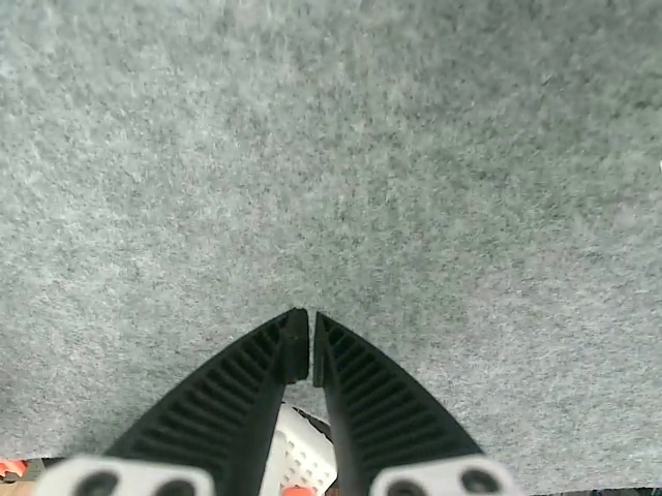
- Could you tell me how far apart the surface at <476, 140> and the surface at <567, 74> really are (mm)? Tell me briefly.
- Just about 35 mm.
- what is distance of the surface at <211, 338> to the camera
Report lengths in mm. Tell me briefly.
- Depth: 235 mm.
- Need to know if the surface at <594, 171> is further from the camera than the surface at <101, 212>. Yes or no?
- No.
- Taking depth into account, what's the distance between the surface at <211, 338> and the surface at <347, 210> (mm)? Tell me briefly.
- It's about 102 mm.
